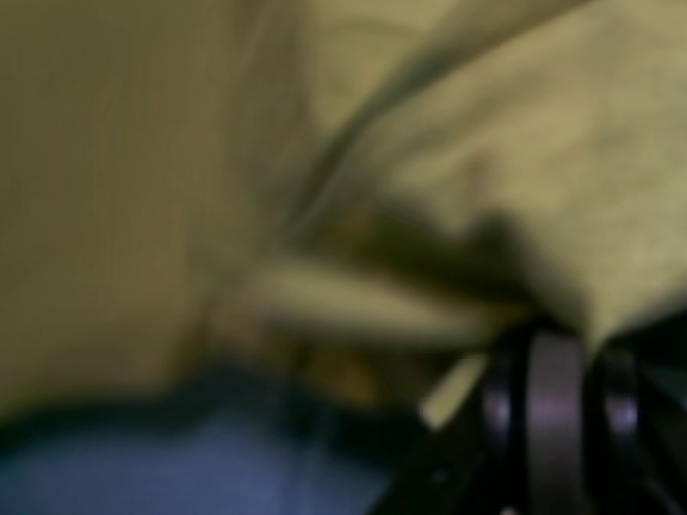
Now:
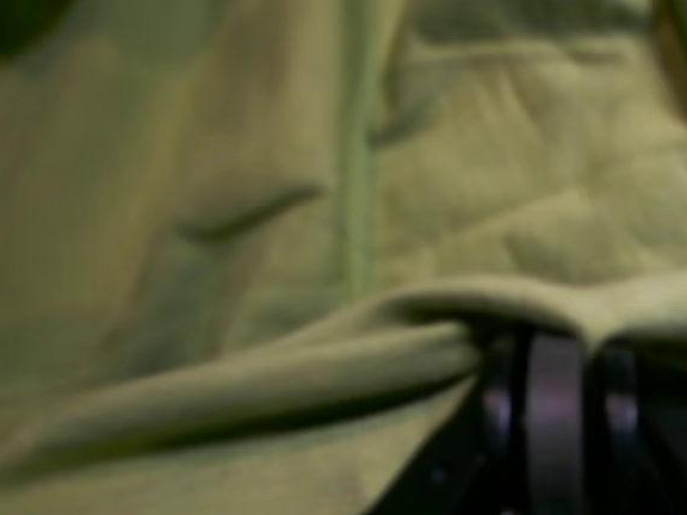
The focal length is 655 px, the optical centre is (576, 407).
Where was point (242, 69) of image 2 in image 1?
out of view
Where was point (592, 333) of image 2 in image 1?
moved
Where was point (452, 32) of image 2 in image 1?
out of view
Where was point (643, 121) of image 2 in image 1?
out of view
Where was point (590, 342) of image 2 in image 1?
moved
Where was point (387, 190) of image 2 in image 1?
out of view
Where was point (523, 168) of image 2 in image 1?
out of view
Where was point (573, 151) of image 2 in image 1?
out of view
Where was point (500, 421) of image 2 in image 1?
on the gripper
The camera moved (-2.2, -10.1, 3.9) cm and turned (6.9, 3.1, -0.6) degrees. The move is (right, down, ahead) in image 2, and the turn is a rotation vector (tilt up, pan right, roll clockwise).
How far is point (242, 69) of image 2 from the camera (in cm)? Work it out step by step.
Same point in image 1: out of view, so can't triangulate
Depth by eye ~ 14.5 cm
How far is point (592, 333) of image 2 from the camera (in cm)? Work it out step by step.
Same point in image 1: it moved, so can't triangulate
Depth by eye ~ 10.2 cm
